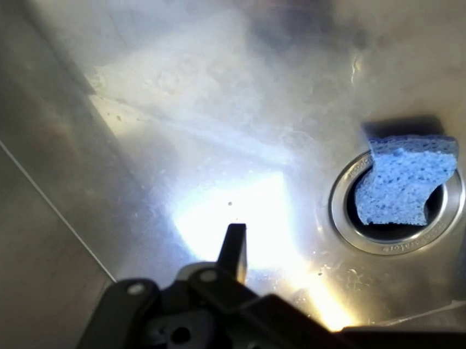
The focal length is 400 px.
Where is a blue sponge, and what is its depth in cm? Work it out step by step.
Pixel: (414, 159)
Edges: (361, 178), (447, 180)
Apparent size = √((447 - 361)² + (180 - 178)²) = 86 px
Actual size ≈ 6.9 cm
Depth = focal length · actual size / apparent size = 400 · 6.9 / 86 = 32.1 cm
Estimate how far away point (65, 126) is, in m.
0.319
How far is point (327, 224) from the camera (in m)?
0.371
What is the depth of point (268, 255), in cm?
38.9
